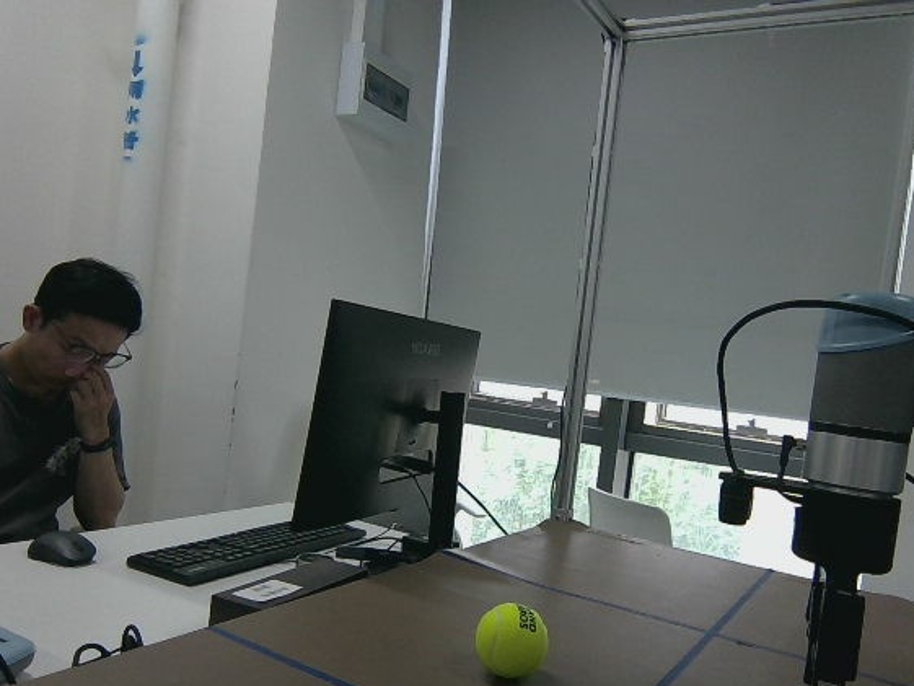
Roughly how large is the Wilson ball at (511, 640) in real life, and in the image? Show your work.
True span ≈ 6.6 cm
Endpoints: (511, 603), (511, 678)
Span in the image = 678 − 603 = 75 px
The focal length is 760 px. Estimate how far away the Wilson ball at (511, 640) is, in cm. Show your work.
Depth = focal length × true span ÷ span in the image = 760 × 6.6 ÷ 75 = 66.9 cm
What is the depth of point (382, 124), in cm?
268.8
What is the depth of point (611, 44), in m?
1.410
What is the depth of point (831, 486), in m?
0.556
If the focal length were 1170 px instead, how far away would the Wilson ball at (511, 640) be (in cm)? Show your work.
Depth = focal length × true span ÷ span in the image = 1170 × 6.6 ÷ 75 = 103.0 cm
